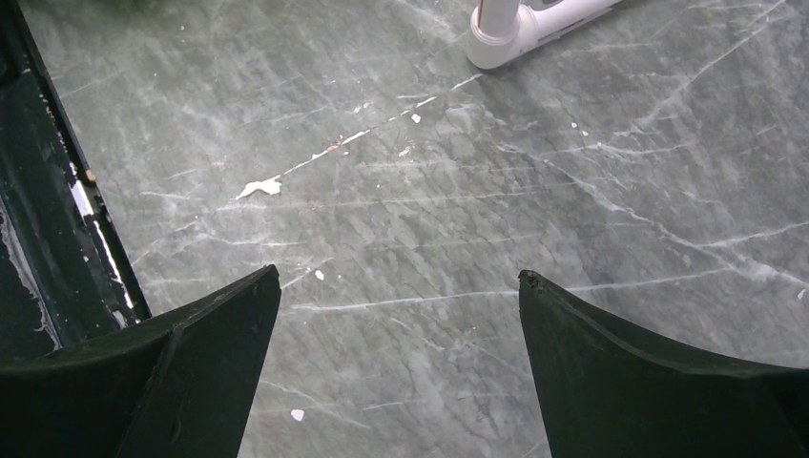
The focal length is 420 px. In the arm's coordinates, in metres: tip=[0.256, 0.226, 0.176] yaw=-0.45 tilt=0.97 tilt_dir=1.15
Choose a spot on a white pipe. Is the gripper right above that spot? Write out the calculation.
White pipe: pixel (537, 26)
Where the gripper would land: (416, 272)
Error right in the picture ≈ 0.088 m
Error up in the picture ≈ 0.175 m
Picture right, in the arm's axes = (cos(yaw), sin(yaw)) = (cos(-0.45), sin(-0.45)) = (0.900, -0.435)
Picture up, in the arm's axes = (-sin(yaw), cos(yaw)) = (0.435, 0.900)
Move = error right * picture right + error up * picture up = 0.088 * (0.900, -0.435) + 0.175 * (0.435, 0.900) = (0.155, 0.119) m
Target = tip + move = (0.256, 0.226) + (0.155, 0.119) = (0.411, 0.345) m
Distance to move = sqrt(0.155^2 + 0.119^2) = 0.195 m
Lined up (within 0.02 m)? 0.195 >= 0.02, so no
